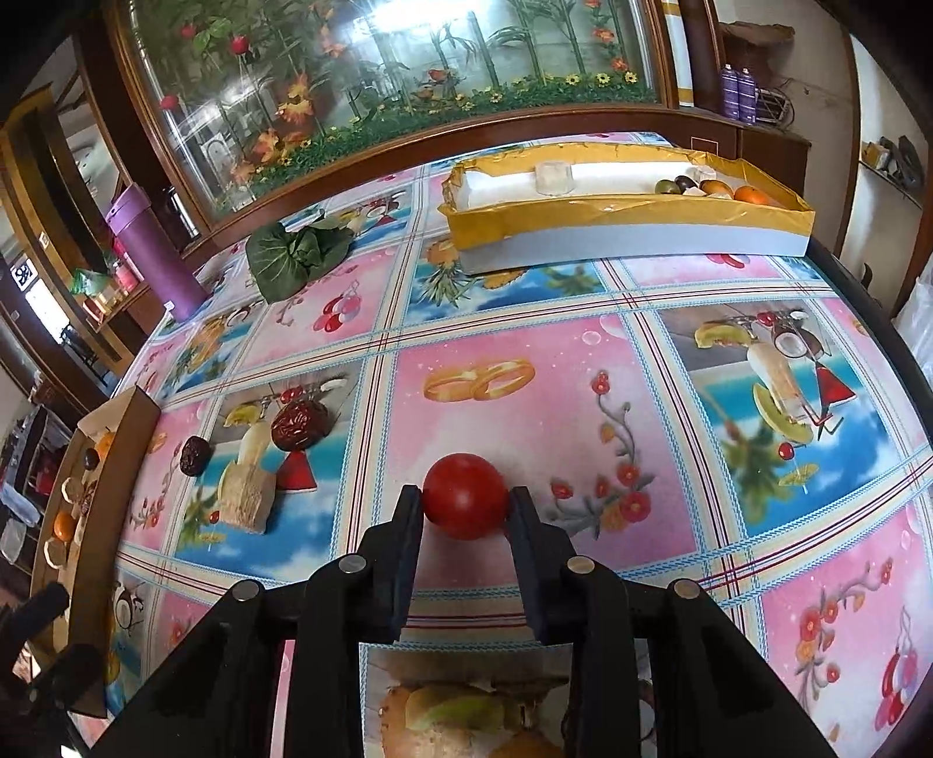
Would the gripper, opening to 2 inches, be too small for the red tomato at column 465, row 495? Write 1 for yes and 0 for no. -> 0
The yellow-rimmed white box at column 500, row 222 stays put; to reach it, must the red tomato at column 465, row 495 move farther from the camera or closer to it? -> Farther
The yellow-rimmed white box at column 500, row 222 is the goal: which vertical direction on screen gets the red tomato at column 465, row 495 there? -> Up
